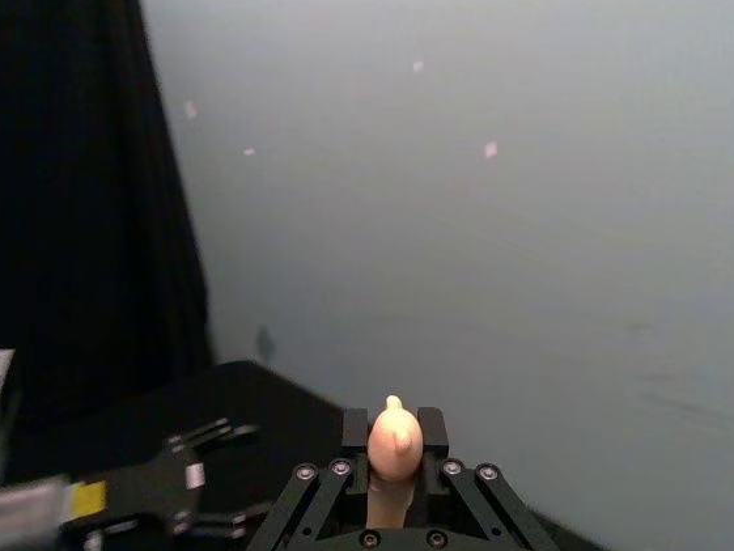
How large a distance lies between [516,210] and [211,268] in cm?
67.1

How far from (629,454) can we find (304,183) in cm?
47.8

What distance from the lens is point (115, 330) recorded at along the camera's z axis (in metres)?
0.961

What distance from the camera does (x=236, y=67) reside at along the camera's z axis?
731 millimetres

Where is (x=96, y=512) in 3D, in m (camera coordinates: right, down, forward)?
(-0.197, 0.172, 0.377)

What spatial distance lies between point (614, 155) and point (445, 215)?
0.573 ft

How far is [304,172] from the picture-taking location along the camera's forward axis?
2.211 feet

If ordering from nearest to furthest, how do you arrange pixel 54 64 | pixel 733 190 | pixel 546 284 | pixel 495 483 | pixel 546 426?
1. pixel 495 483
2. pixel 733 190
3. pixel 546 284
4. pixel 546 426
5. pixel 54 64

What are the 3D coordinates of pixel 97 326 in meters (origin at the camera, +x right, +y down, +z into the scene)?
(-0.491, 0.093, 0.938)

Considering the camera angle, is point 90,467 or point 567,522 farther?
point 90,467

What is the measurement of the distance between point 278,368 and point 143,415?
21.5 centimetres

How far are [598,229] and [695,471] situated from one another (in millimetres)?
199

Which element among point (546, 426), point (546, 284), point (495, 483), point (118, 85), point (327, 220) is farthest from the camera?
point (118, 85)

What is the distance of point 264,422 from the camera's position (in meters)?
0.730

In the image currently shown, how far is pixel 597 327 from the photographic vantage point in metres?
0.424

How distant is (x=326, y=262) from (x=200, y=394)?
1.064ft

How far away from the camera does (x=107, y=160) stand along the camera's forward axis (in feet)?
3.005

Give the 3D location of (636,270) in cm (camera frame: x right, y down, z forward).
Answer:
(20.4, -0.4, 38.8)

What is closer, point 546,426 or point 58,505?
point 58,505

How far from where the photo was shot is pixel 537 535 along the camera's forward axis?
115mm

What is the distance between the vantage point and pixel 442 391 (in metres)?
0.585

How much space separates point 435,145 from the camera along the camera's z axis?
1.644ft

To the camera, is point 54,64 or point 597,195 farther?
point 54,64
